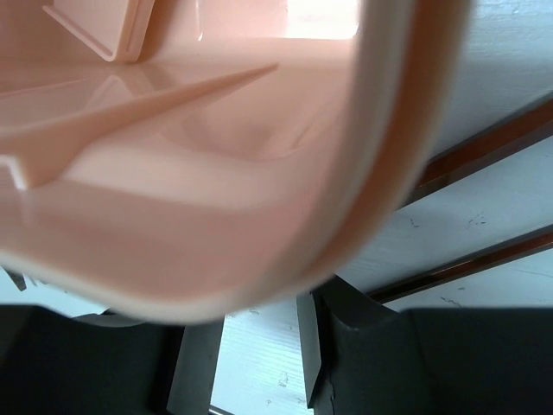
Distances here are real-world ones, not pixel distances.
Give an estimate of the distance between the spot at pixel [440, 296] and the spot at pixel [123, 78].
about 146 millimetres
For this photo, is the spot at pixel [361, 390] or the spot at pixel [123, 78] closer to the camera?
the spot at pixel [361, 390]
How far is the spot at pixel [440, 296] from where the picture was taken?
about 141 millimetres
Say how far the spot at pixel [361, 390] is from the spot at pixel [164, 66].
about 126 millimetres
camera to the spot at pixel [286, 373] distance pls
about 202 millimetres
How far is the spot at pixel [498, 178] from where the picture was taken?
about 114 millimetres
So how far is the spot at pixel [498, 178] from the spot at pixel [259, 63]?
about 91 millimetres
